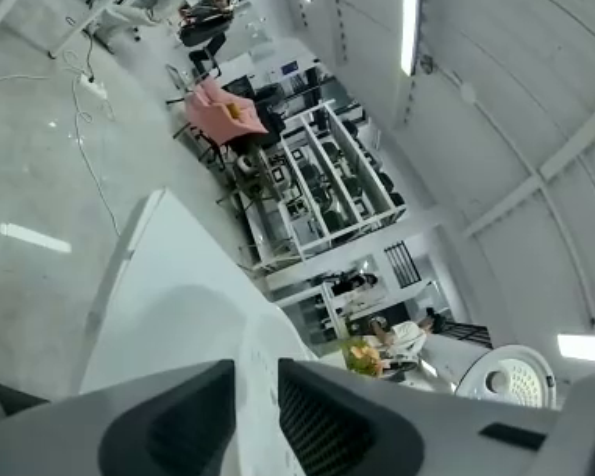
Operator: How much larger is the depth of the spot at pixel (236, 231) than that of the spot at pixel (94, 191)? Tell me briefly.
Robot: Roughly 1.84m.
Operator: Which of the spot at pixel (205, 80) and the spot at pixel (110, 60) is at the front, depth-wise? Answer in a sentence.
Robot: That would be the spot at pixel (110, 60).
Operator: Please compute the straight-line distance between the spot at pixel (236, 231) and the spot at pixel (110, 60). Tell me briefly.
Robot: Straight line: 2.11m.
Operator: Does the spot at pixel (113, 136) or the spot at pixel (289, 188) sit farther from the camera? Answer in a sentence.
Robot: The spot at pixel (289, 188) lies farther out.
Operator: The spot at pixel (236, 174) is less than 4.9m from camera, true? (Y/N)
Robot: Y
